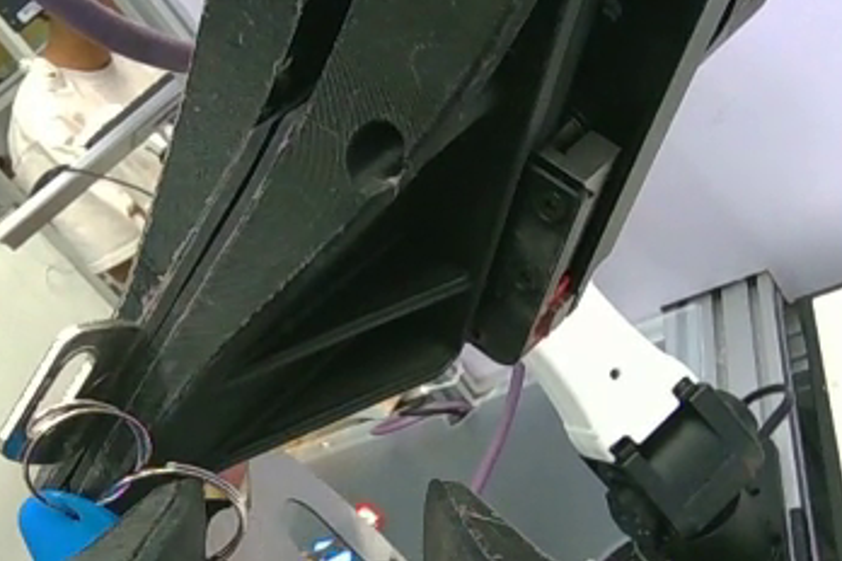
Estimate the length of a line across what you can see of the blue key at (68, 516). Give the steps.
Real span ≈ 1.2 cm
Edge pixels: (24, 543), (93, 502)
Span in pixels = sqrt((93 - 24)^2 + (543 - 502)^2) = 80 px
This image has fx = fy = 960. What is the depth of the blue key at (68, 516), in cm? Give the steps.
Depth = focal length * real span / span in pixels = 960 * 1.2 / 80 = 14.4 cm
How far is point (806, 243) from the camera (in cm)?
75.3
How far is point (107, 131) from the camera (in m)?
0.973
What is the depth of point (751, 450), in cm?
52.1
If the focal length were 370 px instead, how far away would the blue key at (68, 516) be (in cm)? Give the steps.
Depth = focal length * real span / span in pixels = 370 * 1.2 / 80 = 5.5 cm
